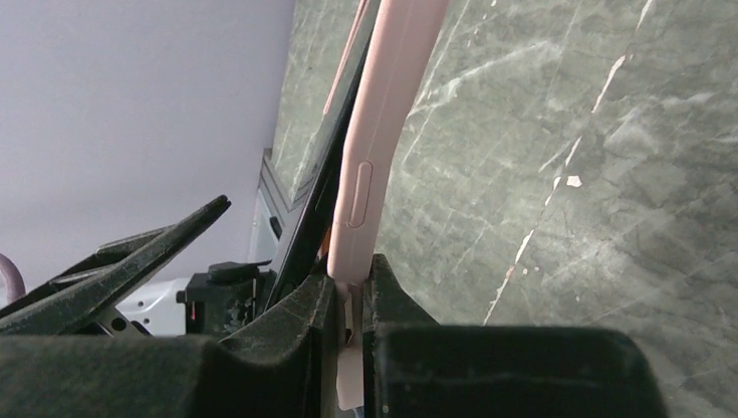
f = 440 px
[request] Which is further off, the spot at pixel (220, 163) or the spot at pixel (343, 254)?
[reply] spot at pixel (220, 163)
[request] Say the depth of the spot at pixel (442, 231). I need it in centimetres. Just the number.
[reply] 32.1
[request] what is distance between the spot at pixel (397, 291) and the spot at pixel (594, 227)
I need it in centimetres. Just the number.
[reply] 15.3
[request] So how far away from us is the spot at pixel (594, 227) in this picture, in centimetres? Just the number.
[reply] 21.4
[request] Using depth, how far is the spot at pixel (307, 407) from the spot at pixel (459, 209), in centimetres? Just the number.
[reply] 24.1
